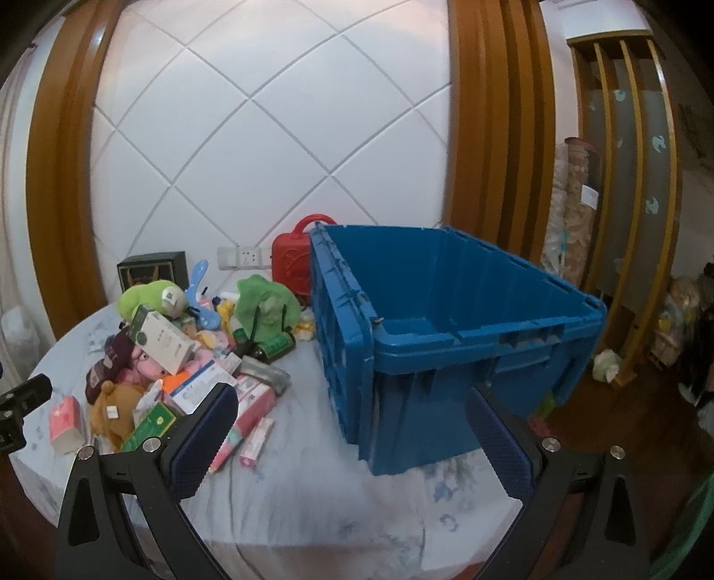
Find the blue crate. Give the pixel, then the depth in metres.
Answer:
[446, 321], 0.752 metres

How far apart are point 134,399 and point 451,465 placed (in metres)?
0.551

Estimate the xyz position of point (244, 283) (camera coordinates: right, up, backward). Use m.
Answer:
(-0.263, 0.055, -0.643)

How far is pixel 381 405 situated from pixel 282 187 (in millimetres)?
829

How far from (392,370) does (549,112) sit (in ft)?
4.072

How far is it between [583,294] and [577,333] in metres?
0.109

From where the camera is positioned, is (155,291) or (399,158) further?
(399,158)

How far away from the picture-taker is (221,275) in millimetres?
959

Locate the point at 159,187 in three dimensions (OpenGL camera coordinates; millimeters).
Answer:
(-709, 435, -769)

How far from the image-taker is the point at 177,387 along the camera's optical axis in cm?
39.1

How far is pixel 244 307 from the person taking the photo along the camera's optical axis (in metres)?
0.615

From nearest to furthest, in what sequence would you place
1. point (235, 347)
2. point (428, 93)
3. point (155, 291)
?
point (155, 291)
point (235, 347)
point (428, 93)

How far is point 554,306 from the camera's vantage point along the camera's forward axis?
390 millimetres

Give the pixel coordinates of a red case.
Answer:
(290, 258)

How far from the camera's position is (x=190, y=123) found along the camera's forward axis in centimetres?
69.5

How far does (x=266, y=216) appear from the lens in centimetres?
90.1

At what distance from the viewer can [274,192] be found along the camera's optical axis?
0.871m

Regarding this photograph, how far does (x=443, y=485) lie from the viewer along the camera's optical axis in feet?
1.168

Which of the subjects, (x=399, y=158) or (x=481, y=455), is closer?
(x=481, y=455)
